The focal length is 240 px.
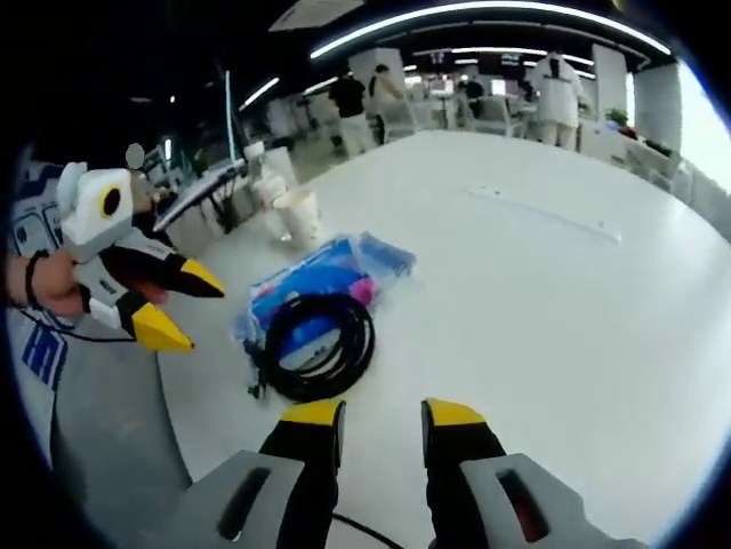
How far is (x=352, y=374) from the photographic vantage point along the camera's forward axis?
0.594ft

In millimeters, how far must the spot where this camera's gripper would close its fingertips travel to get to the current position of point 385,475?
77

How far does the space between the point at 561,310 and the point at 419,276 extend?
159 mm

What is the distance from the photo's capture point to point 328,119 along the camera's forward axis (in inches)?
147.85

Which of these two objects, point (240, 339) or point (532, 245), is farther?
point (532, 245)

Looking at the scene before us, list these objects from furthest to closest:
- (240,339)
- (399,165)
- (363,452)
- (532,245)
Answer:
(399,165) → (532,245) → (240,339) → (363,452)

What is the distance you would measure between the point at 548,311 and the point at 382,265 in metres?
0.180

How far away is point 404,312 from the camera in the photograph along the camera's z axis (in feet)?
0.762

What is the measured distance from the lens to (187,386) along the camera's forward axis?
8.31 inches

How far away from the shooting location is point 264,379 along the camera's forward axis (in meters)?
0.190

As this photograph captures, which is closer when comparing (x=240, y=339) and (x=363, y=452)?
(x=363, y=452)

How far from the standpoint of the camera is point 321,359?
0.204m

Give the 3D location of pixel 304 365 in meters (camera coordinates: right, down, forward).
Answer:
(-0.066, 0.073, 0.204)

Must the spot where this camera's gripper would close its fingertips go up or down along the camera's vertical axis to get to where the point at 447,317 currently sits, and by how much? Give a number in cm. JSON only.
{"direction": "up", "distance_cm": 2.5}

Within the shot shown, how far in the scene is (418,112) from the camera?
7.386 ft

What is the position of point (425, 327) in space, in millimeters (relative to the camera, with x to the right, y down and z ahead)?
(44, 39, 215)

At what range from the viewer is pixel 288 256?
354mm

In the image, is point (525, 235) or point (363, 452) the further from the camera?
point (525, 235)

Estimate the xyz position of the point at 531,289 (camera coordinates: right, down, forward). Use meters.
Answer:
(0.161, 0.005, 0.215)

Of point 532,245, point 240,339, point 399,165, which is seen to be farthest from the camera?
point 399,165

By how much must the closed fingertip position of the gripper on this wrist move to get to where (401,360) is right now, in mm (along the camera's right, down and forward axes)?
(9, 9, 69)

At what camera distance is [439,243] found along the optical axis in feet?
0.982

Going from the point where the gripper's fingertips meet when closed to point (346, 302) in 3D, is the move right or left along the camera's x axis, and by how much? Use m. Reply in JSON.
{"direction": "left", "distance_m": 0.039}

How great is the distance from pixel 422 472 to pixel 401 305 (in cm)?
15.6

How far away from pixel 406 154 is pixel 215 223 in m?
1.389

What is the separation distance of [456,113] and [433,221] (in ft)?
11.520

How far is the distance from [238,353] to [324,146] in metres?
4.816
